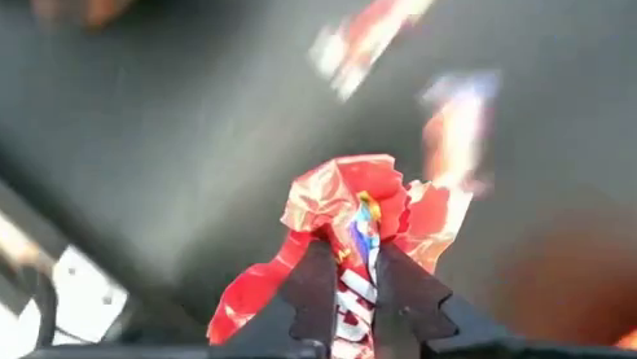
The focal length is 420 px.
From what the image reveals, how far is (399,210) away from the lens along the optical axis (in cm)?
10.9

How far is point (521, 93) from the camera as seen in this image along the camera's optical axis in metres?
0.251

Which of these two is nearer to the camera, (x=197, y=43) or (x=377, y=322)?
(x=377, y=322)

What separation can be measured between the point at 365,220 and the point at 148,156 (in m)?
0.210

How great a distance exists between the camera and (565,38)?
0.809 ft

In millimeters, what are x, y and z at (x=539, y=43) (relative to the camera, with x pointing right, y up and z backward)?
(125, 77, -248)

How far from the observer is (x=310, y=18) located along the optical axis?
0.253 metres

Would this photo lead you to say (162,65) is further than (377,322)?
Yes

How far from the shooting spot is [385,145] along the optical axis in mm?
259

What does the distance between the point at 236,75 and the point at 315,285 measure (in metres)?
0.208

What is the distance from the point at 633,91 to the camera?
9.75 inches

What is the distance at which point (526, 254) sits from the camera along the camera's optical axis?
262mm

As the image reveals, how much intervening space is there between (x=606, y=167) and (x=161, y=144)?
0.888 feet

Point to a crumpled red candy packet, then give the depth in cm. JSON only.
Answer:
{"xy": [359, 205], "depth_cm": 10.3}

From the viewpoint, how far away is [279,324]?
0.063 meters

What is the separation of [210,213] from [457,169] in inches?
6.20

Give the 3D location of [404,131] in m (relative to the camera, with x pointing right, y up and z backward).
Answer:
(0.051, 0.029, -0.258)
